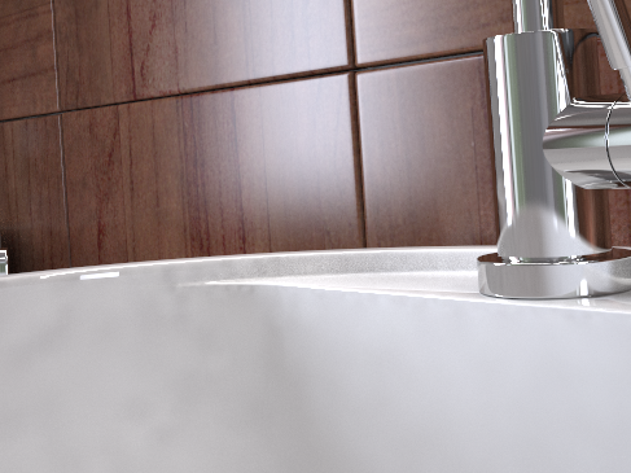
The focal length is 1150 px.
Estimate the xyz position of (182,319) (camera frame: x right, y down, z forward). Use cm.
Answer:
(-6, 4, 53)

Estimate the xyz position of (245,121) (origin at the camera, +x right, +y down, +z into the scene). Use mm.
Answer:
(-40, -66, 653)

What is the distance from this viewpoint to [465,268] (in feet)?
1.65

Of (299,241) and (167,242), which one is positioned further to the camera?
(167,242)

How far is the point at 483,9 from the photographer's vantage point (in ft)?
1.68

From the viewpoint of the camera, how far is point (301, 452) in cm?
51

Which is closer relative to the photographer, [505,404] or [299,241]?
[505,404]

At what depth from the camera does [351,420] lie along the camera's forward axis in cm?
48

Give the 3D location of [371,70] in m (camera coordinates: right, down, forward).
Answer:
(0.03, -0.08, 0.57)

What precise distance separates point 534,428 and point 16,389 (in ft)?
0.74

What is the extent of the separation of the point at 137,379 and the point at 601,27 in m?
0.26

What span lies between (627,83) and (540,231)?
0.06m

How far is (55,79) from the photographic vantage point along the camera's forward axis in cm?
82

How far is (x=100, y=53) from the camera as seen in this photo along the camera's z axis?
770mm

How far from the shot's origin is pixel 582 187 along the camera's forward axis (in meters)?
0.42

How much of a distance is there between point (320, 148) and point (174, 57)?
147 millimetres

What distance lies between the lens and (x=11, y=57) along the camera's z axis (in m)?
0.87

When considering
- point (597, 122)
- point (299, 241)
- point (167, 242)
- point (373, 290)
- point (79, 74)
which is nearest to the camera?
point (597, 122)

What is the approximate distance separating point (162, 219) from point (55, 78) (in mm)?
168

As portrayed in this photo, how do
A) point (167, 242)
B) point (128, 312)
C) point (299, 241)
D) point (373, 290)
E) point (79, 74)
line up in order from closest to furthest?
point (373, 290) → point (128, 312) → point (299, 241) → point (167, 242) → point (79, 74)

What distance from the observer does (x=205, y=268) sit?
527 millimetres

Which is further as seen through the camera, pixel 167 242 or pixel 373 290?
pixel 167 242

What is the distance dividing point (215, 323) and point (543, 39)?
203 millimetres
